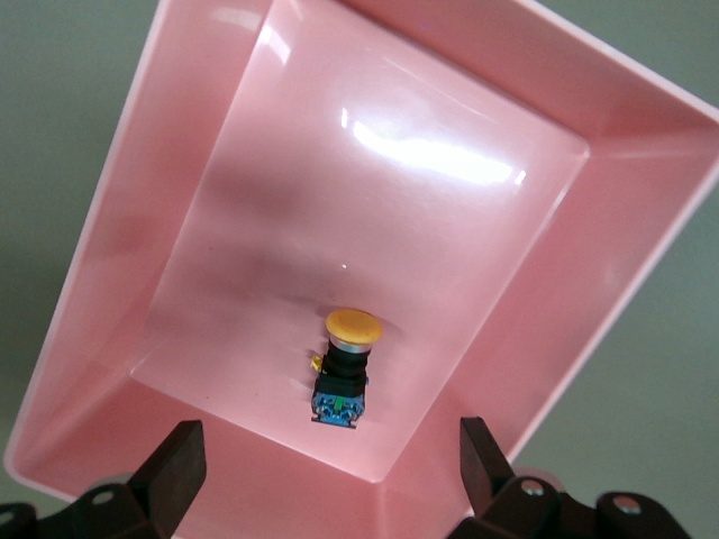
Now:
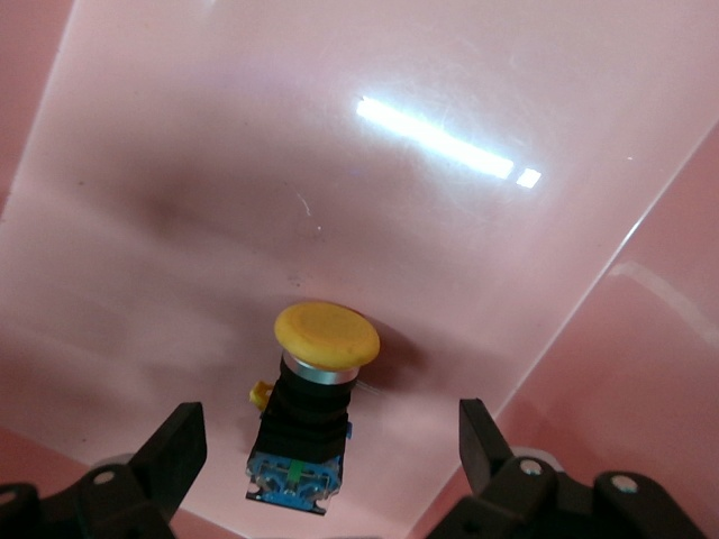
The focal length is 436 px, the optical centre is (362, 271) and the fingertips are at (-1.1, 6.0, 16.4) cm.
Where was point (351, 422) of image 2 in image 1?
[368, 376]
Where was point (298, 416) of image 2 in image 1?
[339, 371]
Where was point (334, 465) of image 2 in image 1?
[360, 398]
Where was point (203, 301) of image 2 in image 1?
[281, 311]
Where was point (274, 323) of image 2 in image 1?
[325, 321]
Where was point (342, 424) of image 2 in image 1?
[363, 376]
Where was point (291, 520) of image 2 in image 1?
[336, 433]
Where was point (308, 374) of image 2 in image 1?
[345, 348]
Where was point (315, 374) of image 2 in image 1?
[348, 347]
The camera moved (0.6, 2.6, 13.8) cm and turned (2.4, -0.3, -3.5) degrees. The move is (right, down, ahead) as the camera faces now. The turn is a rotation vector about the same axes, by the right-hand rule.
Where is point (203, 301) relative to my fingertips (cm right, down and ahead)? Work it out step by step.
Same point in image 1: (281, 311)
Lens distortion: small
Corrected for the turn = (281, 311) rotated by (-2.4, 0.3, 3.5) degrees = (280, 324)
Parallax in x = 280 - 203 = 77 px
Pixels from centre = 280 - 362 = -82 px
Depth = (focal length × move right - pixels from centre × move ahead) / parallax = (436 × 0.6 - (-82) × 13.8) / 77 = (261.6 - (-1131.6)) / 77 = 1393.2 / 77 = 18.1 cm
Right of the camera = (x - centre x) × depth / focal length = (203 - 362) × 18.1 / 436 = -6.6 cm
Down from the camera = (y - centre y) × depth / focal length = (301 - 271) × 18.1 / 436 = 1.2 cm
From the fingertips = (right, down, depth) - fingertips = (-6.6, 1.2, 18.1) - (-1.1, 6.0, 16.4) = (-5.5, -4.8, 1.7) cm
Between the fingers? no
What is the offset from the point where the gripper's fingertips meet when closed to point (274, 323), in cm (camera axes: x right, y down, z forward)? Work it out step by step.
Same point in image 1: (325, 321)
Lens distortion: small
Corrected for the turn = (325, 321) rotated by (-2.4, 0.3, 3.5) degrees = (324, 337)
Parallax in x = 324 - 274 = 50 px
Pixels from centre = 324 - 362 = -38 px
Depth = (focal length × move right - pixels from centre × move ahead) / parallax = (436 × 0.6 - (-38) × 13.8) / 50 = (261.6 - (-524.4)) / 50 = 786 / 50 = 15.7 cm
Right of the camera = (x - centre x) × depth / focal length = (274 - 362) × 15.7 / 436 = -3.2 cm
Down from the camera = (y - centre y) × depth / focal length = (323 - 271) × 15.7 / 436 = 1.9 cm
From the fingertips = (right, down, depth) - fingertips = (-3.2, 1.9, 15.7) - (-1.1, 6.0, 16.4) = (-2.1, -4.1, -0.7) cm
Between the fingers? no
